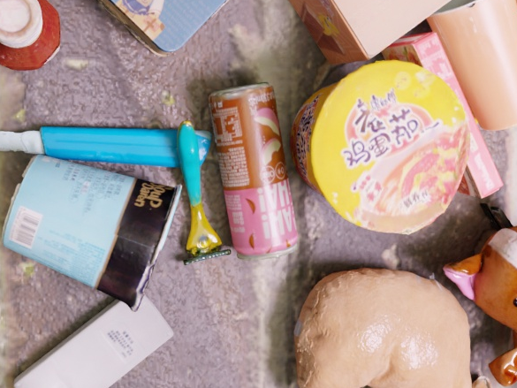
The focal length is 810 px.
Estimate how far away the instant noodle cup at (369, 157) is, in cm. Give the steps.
Opposite edges: (290, 145), (468, 145)
Physical size across the line of sight ≈ 15.3 cm
Apparent size = 468 − 290 = 178 px
Depth = focal length × physical size ÷ apparent size = 810 × 15.3 ÷ 178 = 69.6 cm
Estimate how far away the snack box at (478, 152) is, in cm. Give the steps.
Opposite edges: (404, 36), (493, 193)
Physical size across the line of sight ≈ 16.2 cm
Apparent size = √((493 − 404)² + (193 − 36)²) = 180 px
Depth = focal length × physical size ÷ apparent size = 810 × 16.2 ÷ 180 = 72.9 cm
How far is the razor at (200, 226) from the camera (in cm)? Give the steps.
Opposite edges: (180, 124), (209, 258)
Physical size across the line of sight ≈ 11.7 cm
Apparent size = √((209 − 180)² + (258 − 124)²) = 137 px
Depth = focal length × physical size ÷ apparent size = 810 × 11.7 ÷ 137 = 69.2 cm
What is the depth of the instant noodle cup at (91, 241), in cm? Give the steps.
Opposite edges: (16, 187), (164, 245)
Physical size across the line of sight ≈ 12.8 cm
Apparent size = √((164 − 16)² + (245 − 187)²) = 159 px
Depth = focal length × physical size ÷ apparent size = 810 × 12.8 ÷ 159 = 65.2 cm
